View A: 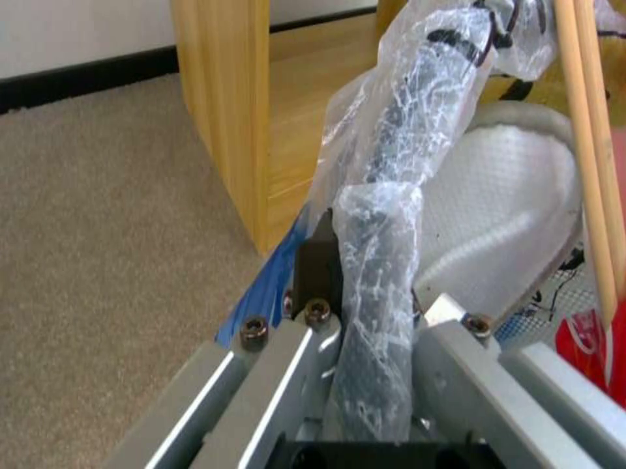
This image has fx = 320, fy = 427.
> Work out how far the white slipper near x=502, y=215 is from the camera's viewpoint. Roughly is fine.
0.15 metres
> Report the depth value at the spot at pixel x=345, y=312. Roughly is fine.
0.10 metres
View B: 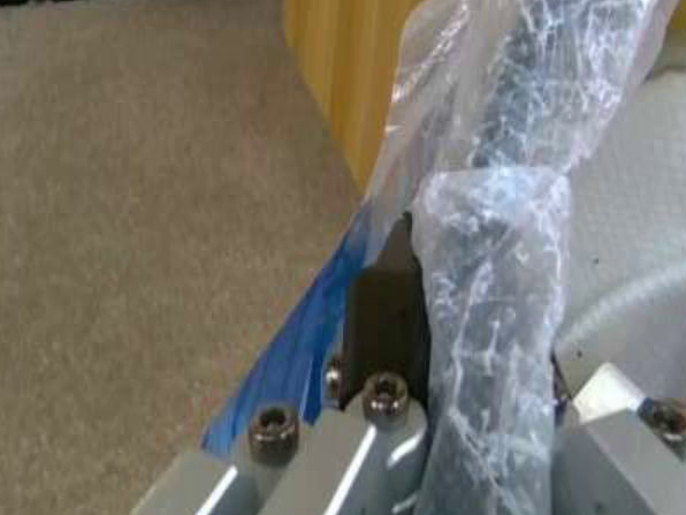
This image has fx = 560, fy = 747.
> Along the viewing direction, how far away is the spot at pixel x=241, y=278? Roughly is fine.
0.57 metres
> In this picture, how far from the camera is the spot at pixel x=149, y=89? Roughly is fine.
0.72 metres
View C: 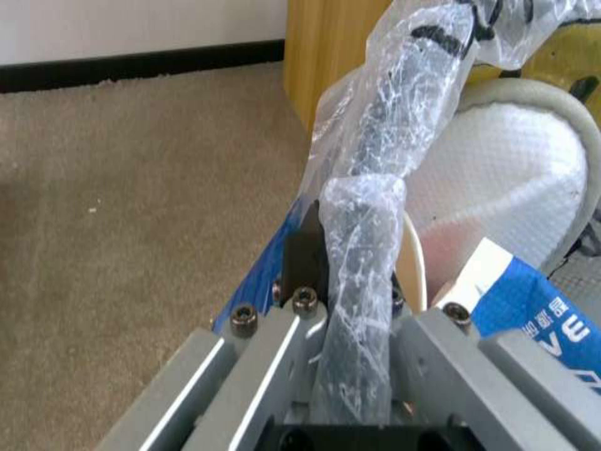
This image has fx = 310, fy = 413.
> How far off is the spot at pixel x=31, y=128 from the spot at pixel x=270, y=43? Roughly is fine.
0.62 metres
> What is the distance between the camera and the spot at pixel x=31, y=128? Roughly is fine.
0.68 metres
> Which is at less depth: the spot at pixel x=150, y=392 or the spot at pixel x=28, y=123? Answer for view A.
the spot at pixel x=150, y=392
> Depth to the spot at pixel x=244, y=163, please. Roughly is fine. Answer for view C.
0.69 metres
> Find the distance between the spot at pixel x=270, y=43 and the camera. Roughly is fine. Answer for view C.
0.91 metres
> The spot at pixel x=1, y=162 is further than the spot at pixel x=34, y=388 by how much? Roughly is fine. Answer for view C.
0.21 metres
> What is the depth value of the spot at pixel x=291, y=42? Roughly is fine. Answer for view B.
0.78 metres
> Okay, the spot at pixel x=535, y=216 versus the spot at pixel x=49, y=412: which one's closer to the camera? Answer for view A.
the spot at pixel x=535, y=216
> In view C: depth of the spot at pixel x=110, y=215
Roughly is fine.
0.57 metres
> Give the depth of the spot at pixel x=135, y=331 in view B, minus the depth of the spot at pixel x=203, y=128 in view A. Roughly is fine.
-0.11 metres
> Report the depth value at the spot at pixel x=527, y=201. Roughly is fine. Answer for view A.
0.15 metres
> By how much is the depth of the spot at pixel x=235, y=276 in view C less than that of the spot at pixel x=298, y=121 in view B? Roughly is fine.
0.19 metres
